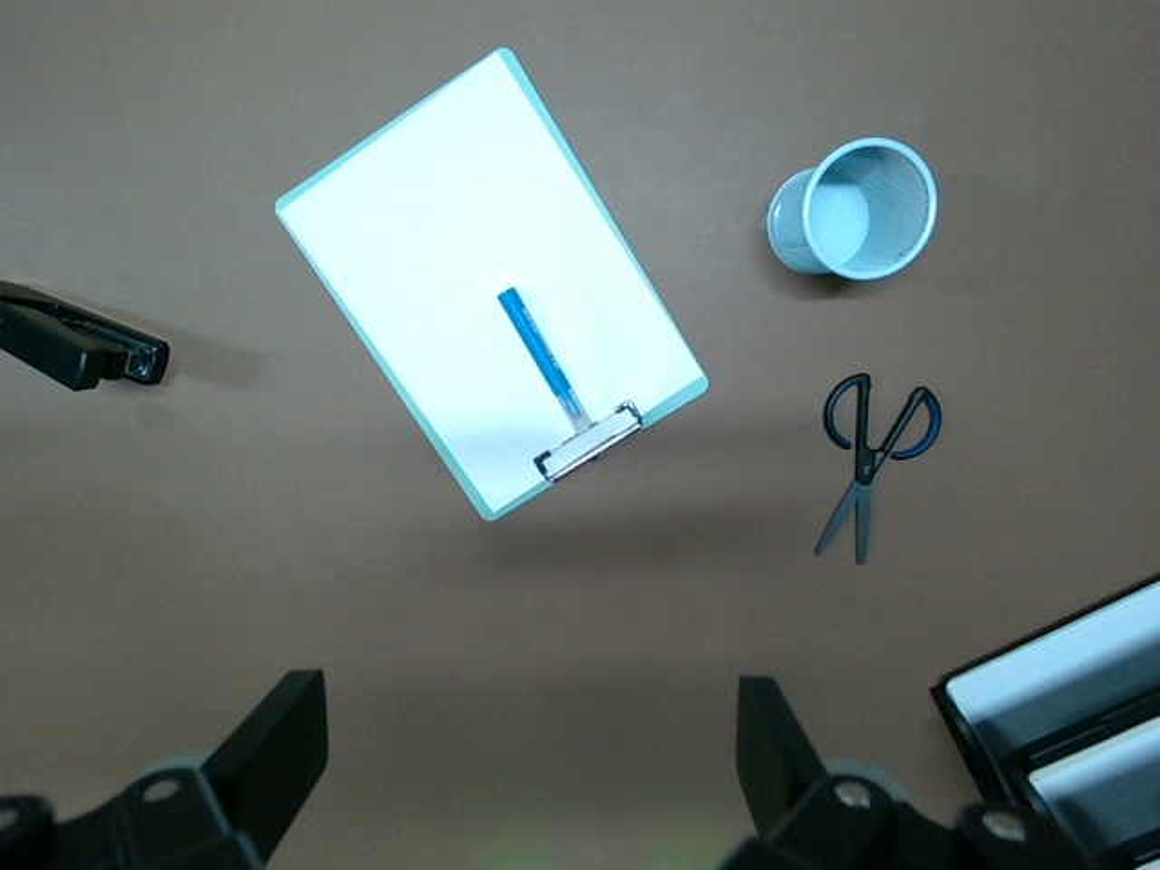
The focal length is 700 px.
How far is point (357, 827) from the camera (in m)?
0.656
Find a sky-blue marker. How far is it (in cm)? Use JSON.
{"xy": [533, 339], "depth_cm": 56.0}
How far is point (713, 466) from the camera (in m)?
0.591
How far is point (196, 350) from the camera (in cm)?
57.3
